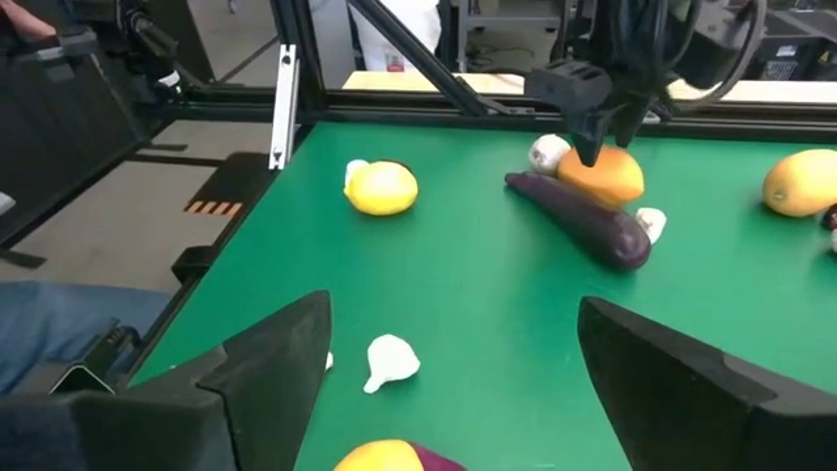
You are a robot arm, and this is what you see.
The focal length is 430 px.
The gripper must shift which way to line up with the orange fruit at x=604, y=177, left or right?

right

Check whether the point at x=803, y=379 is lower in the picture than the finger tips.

yes

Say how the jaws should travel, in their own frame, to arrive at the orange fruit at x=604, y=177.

right by 16.0 cm / down by 3.0 cm / forward by 29.3 cm

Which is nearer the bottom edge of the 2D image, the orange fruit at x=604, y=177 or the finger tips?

the finger tips

